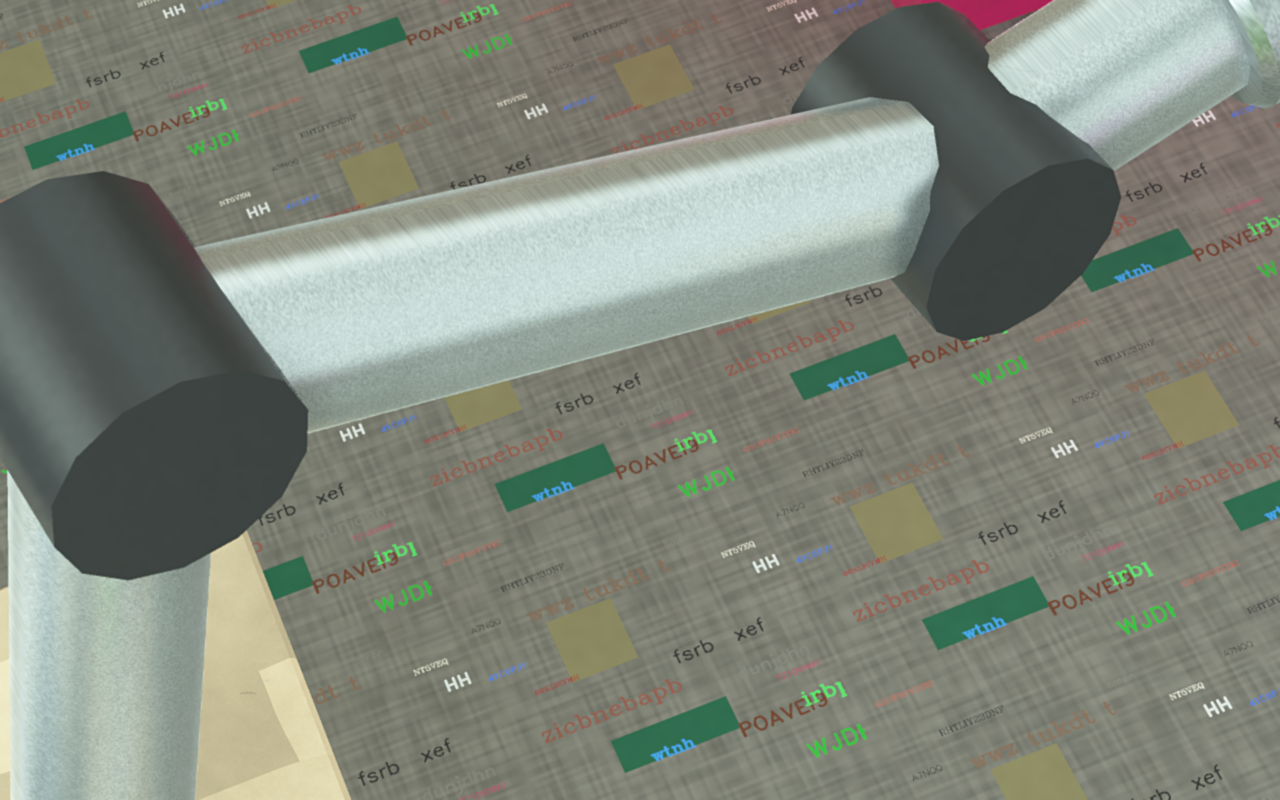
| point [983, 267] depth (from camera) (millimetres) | 704 |
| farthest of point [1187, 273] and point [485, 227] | point [1187, 273] |
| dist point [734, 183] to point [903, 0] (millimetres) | 1485 |
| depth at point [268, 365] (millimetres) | 584 |
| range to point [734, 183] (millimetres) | 666 |
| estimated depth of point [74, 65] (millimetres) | 2190 |
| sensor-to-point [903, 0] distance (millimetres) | 2125 |
